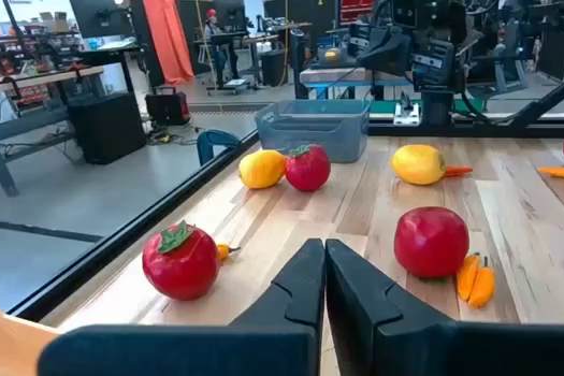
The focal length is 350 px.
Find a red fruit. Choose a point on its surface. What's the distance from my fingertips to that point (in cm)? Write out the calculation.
Where the fingertips would meet: at (326, 257), depth ≈ 11.0 cm
Red fruit: at (432, 234), depth ≈ 30.4 cm
Ahead = object depth - fingertip depth = 30.4 - 11.0 = 19.4 cm
Right of the fingertips ≈ 11.1 cm
Down from the fingertips ≈ 1.5 cm
Total distance = √(ahead² + right² + down²) = √(19.4² + 11.1² + 1.5²) = 22.4 cm
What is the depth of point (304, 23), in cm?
520.5
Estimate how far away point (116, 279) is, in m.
0.362
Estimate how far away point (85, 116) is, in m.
3.322
